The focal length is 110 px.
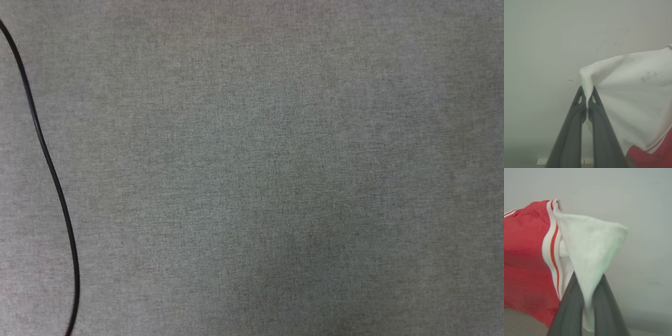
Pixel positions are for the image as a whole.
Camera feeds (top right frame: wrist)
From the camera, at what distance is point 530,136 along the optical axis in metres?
0.381

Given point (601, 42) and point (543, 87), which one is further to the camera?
point (543, 87)

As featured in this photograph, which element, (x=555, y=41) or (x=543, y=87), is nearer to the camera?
(x=555, y=41)

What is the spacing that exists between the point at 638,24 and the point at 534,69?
261mm

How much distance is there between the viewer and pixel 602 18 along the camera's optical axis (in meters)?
0.230

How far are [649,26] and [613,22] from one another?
7.7cm

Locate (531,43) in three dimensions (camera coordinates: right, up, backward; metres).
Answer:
(-0.128, 0.092, -0.256)

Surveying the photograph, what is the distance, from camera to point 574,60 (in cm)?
26.8

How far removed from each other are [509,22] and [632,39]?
27.2 cm

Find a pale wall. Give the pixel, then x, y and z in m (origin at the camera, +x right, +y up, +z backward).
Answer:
(512, 46), at (-0.175, 0.087, -0.261)

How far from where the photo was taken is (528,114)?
1.125 feet

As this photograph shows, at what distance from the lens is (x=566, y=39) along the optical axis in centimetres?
25.0

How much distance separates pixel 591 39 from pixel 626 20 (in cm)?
8.2

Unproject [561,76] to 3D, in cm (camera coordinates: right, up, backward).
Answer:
(-6.6, 1.9, -28.7)

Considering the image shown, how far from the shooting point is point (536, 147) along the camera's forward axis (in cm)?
40.2

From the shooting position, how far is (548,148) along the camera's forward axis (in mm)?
403

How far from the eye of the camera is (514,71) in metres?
0.286
